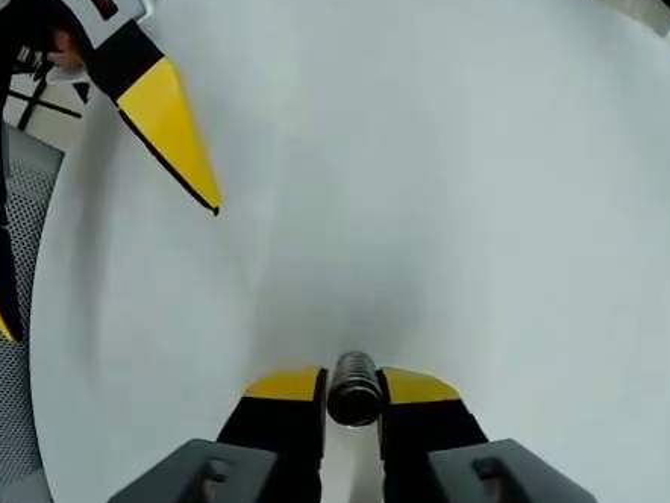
farther from viewpoint the spot at (212, 350) vs the spot at (125, 191) = the spot at (125, 191)
the spot at (232, 362) z distance from camera = 14 centimetres
the spot at (223, 291) z distance from camera = 15 centimetres
the spot at (138, 338) distance to camera = 14 centimetres
the spot at (410, 317) z distance from camera = 14 centimetres
